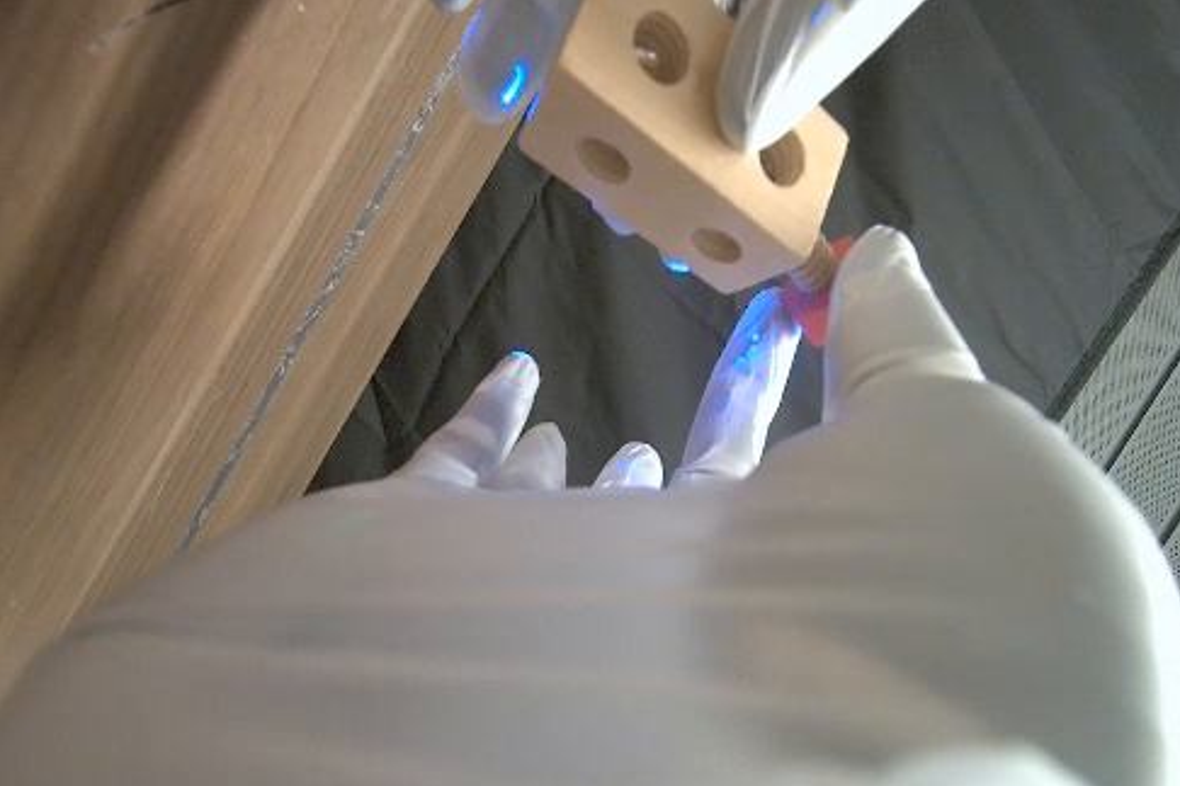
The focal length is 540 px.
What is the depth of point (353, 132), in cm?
25.0
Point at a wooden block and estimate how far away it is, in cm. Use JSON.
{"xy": [727, 204], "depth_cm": 9.3}
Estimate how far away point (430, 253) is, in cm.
51.4
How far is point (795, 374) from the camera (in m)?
0.691
